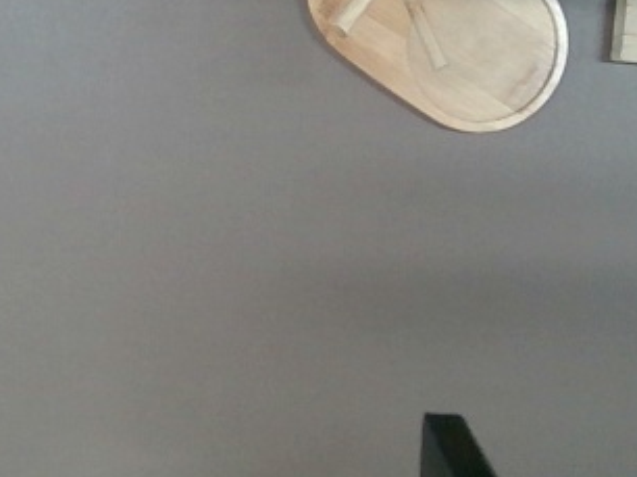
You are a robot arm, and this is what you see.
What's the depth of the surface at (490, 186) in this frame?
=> 67.0 cm
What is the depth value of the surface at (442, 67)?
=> 63.5 cm
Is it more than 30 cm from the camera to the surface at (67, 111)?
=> yes
